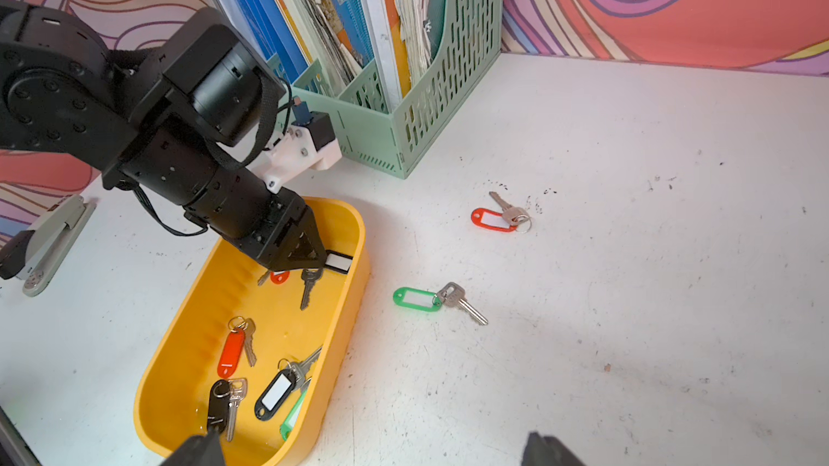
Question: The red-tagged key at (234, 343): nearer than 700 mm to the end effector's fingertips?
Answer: yes

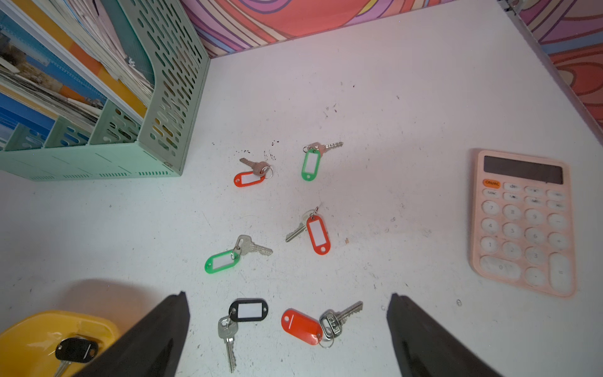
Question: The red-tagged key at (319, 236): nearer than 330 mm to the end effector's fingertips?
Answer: yes

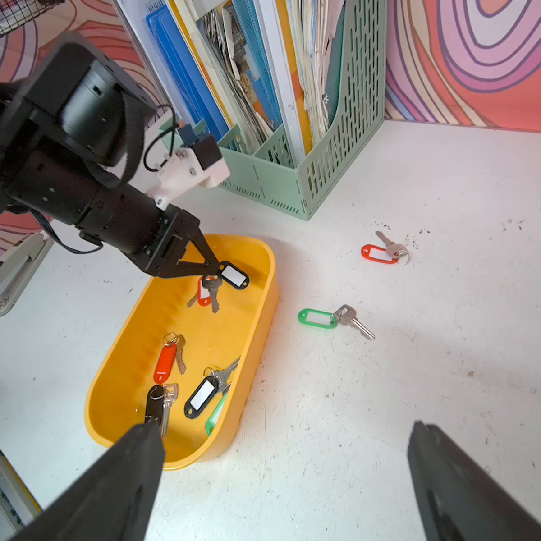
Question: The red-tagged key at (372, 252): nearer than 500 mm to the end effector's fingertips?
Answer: yes

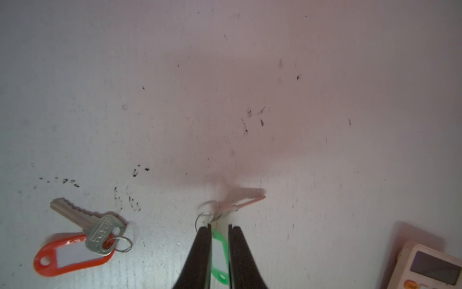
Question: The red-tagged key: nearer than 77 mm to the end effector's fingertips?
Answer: no

